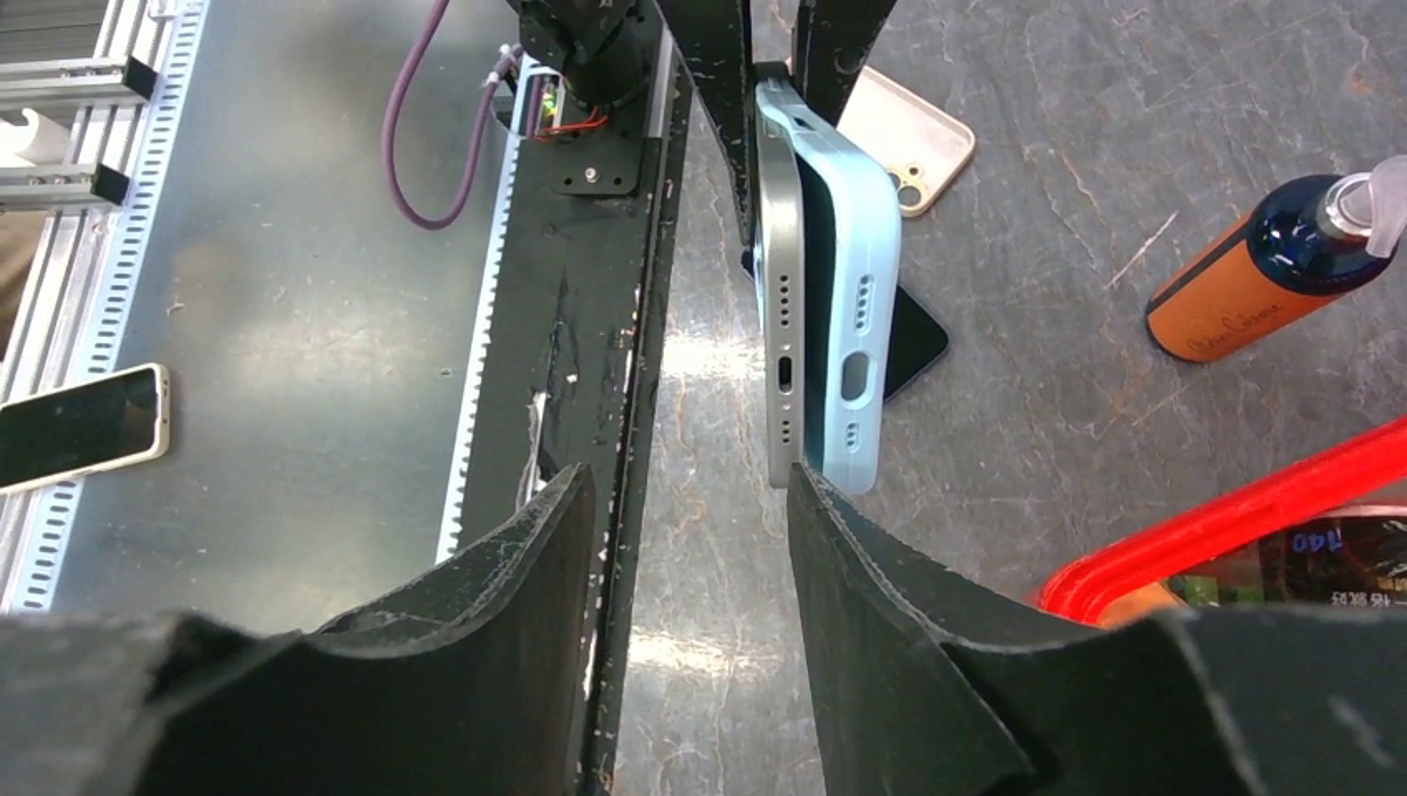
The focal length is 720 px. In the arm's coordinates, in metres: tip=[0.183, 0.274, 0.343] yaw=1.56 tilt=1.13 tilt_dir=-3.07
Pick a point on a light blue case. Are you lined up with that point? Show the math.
Light blue case: pixel (842, 431)
Going straight down, the gripper lands at: (788, 541)
Error right in the picture ≈ 0.032 m
Error up in the picture ≈ 0.009 m
Picture right, in the arm's axes = (cos(yaw), sin(yaw)) = (cos(1.56), sin(1.56)) = (0.011, 1.000)
Picture up, in the arm's axes = (-sin(yaw), cos(yaw)) = (-1.000, 0.011)
Move = error right · picture right + error up · picture up = 0.032 · (0.011, 1.000) + 0.009 · (-1.000, 0.011) = (-0.009, 0.032) m
Target = tip + move = (0.183, 0.274) + (-0.009, 0.032) = (0.174, 0.306) m
Length of the move = √((-0.009)² + 0.032²) = 0.033 m
Lined up (within 0.02 m)? 0.033 ≥ 0.02, so no
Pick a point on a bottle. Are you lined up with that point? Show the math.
Bottle: pixel (1306, 249)
Going straight down, the gripper lands at: (788, 541)
Error right in the picture ≈ 0.239 m
Error up in the picture ≈ 0.115 m
Picture right, in the arm's axes = (cos(yaw), sin(yaw)) = (cos(1.56), sin(1.56)) = (0.011, 1.000)
Picture up, in the arm's axes = (-sin(yaw), cos(yaw)) = (-1.000, 0.011)
Move = error right · picture right + error up · picture up = 0.239 · (0.011, 1.000) + 0.115 · (-1.000, 0.011) = (-0.112, 0.240) m
Target = tip + move = (0.183, 0.274) + (-0.112, 0.240) = (0.071, 0.514) m
Length of the move = √((-0.112)² + 0.240²) = 0.265 m
Lined up (within 0.02 m)? 0.265 ≥ 0.02, so no
